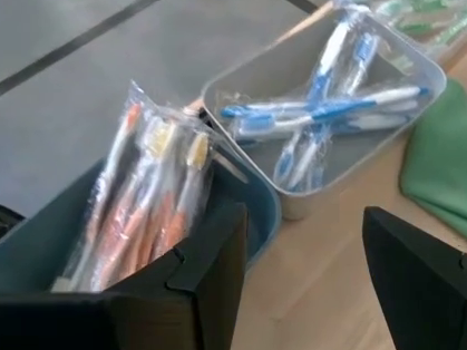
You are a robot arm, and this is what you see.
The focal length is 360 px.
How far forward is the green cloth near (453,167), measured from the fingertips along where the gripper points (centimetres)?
24.0
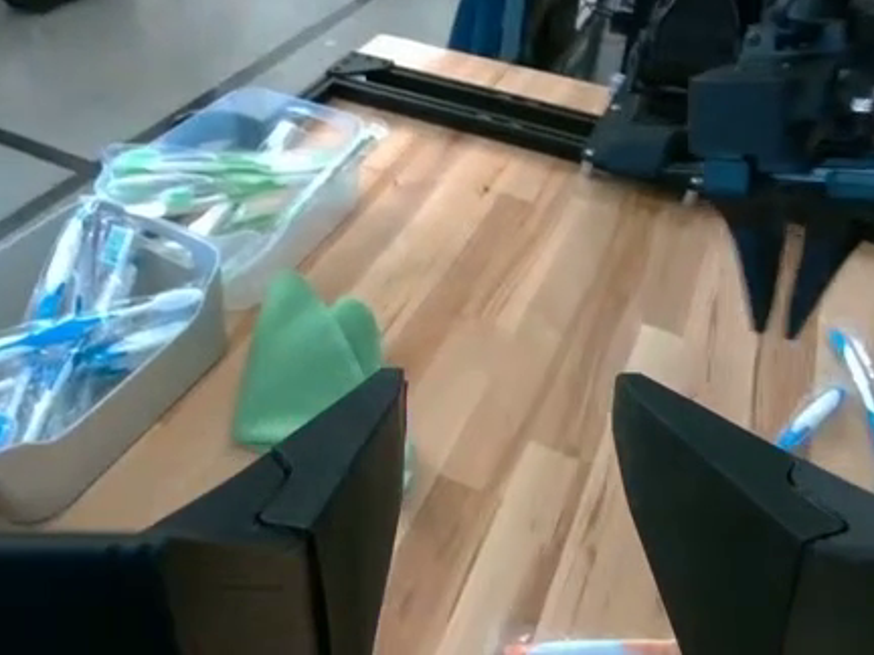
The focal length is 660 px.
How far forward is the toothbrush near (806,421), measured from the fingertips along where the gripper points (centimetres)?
30.4
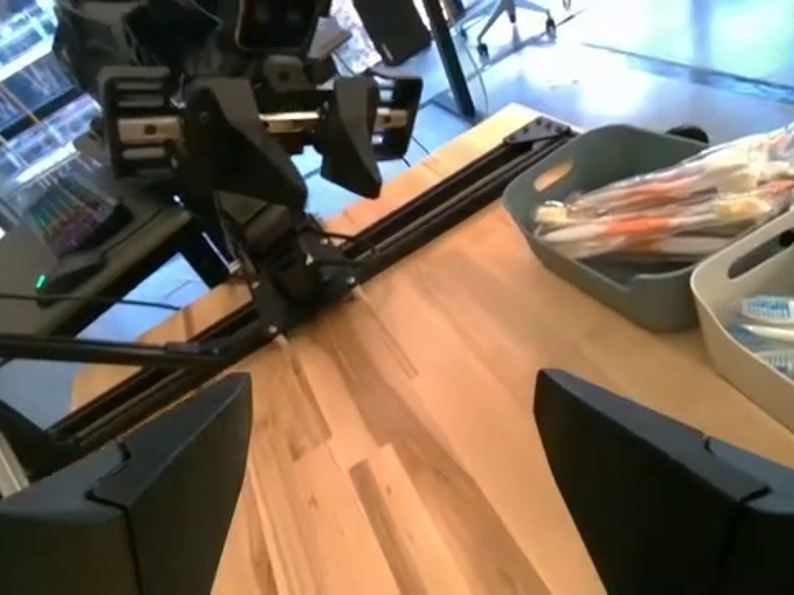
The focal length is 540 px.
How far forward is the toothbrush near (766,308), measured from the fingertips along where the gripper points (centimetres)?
23.6
